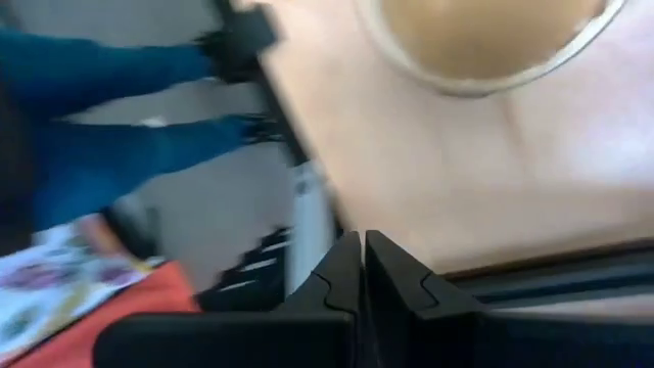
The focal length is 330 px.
the spot at pixel (615, 225) distance from lens - 17.3 cm.
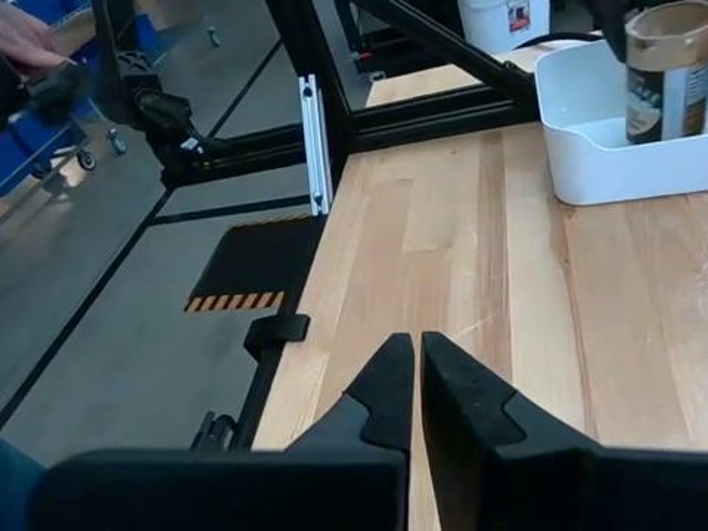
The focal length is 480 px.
the spot at pixel (317, 286) distance from lens - 44.3 cm.
